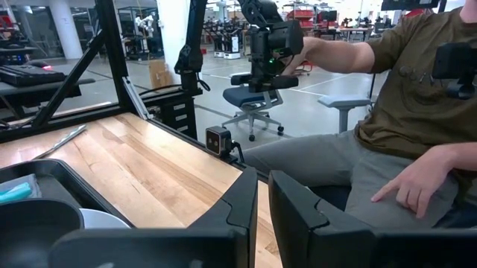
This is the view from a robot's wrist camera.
Prompt: How far left or right, up or down, and forward or back must the fingertips move to reach the dark bowl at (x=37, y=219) in mm? Roughly is fine.
Response: left: 211 / down: 103 / forward: 96

